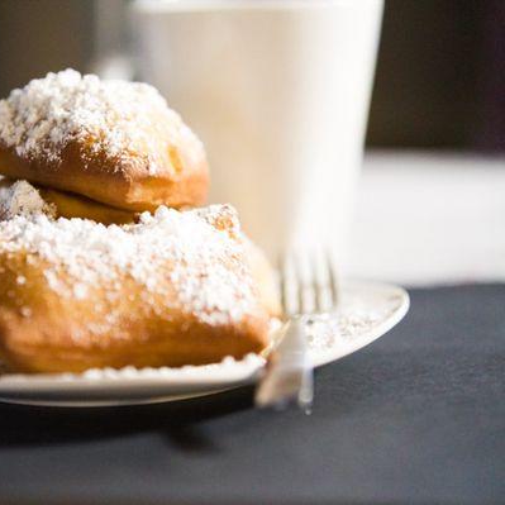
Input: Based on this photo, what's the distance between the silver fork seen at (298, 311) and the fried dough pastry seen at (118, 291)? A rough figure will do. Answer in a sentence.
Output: The real-world distance between the silver fork seen at (298, 311) and the fried dough pastry seen at (118, 291) is approximately 11cm.
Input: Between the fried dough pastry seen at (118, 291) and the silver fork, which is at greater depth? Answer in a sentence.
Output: Of the fried dough pastry seen at (118, 291) and the silver fork, the more remote from the camera is the silver fork.
